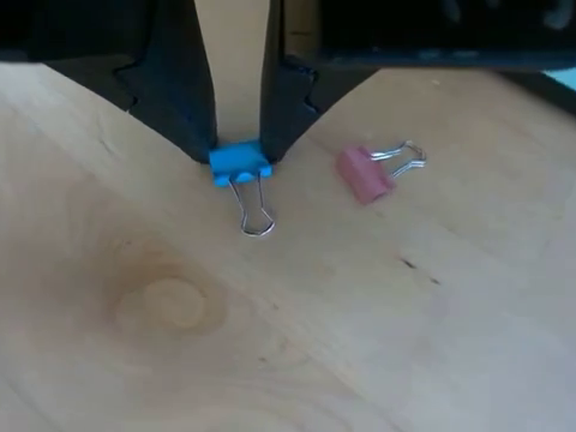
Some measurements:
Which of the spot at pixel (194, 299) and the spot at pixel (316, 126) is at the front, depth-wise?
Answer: spot at pixel (194, 299)
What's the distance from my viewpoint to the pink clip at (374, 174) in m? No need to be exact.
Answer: 0.11
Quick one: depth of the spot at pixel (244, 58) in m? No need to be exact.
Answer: 0.12
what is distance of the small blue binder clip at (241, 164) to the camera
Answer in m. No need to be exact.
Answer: 0.10
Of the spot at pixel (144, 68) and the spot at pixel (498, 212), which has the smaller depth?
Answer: spot at pixel (144, 68)
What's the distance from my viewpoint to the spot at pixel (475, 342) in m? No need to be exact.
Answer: 0.10
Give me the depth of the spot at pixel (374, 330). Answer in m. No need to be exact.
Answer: 0.09
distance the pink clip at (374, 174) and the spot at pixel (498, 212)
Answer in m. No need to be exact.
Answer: 0.04
